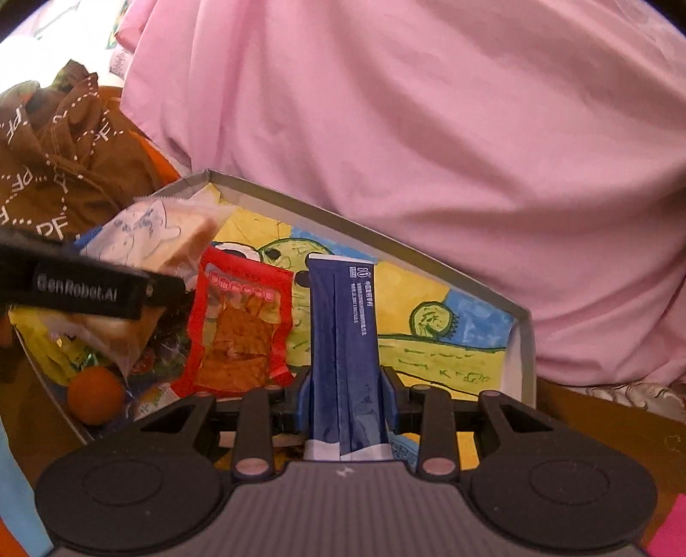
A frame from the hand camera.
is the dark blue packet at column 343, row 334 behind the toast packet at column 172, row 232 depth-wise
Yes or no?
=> no
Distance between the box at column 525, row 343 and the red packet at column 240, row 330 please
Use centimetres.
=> 21.0 cm
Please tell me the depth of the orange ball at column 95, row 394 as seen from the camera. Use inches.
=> 4.9 in
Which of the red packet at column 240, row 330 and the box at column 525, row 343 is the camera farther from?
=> the box
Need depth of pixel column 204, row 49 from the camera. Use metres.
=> 0.252 m
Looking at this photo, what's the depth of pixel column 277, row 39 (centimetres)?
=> 25.0 cm
